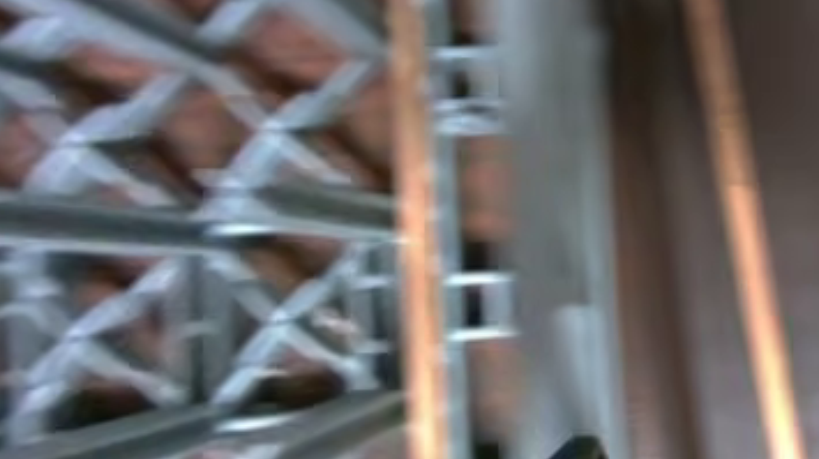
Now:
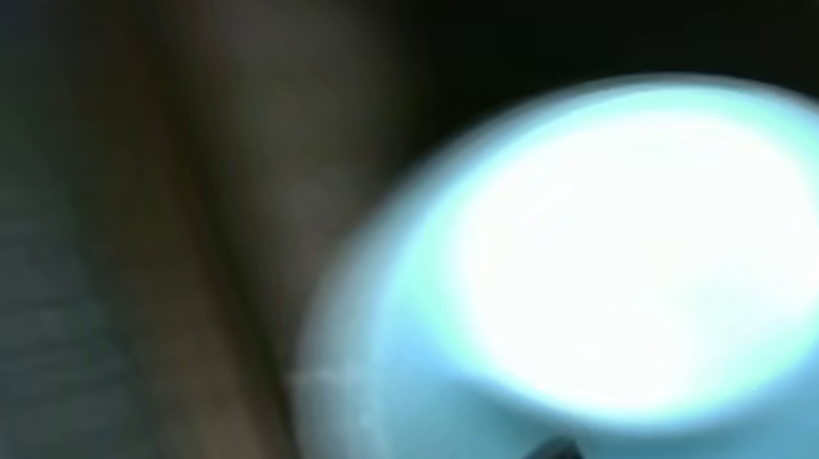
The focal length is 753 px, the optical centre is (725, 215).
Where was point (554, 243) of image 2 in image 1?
out of view
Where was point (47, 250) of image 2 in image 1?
out of view
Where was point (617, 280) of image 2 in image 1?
out of view
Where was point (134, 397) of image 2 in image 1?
out of view
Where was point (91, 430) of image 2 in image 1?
out of view
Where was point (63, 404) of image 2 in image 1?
out of view
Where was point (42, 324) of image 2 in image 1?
out of view
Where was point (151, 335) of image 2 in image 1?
out of view
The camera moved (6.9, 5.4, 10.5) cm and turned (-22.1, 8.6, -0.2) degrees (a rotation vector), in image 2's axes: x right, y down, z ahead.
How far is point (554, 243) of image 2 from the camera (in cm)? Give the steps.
Match in image 1: out of view, so can't triangulate
Depth: about 16.9 cm
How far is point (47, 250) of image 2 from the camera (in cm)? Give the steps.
Match in image 1: out of view, so can't triangulate
Depth: about 13.5 cm
